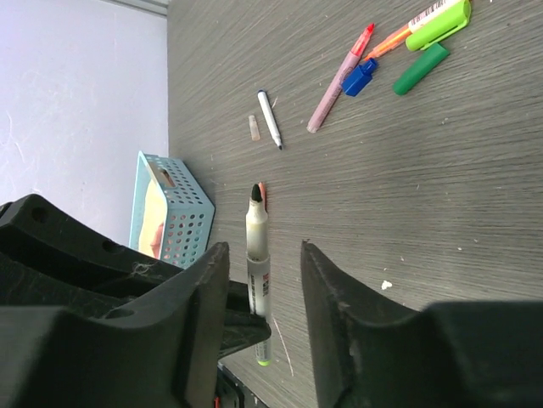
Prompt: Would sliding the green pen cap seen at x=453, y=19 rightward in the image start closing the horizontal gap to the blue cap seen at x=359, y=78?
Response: No

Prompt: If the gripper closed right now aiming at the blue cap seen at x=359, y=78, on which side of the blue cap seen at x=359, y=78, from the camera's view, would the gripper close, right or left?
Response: Left

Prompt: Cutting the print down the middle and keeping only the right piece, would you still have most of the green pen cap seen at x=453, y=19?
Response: Yes

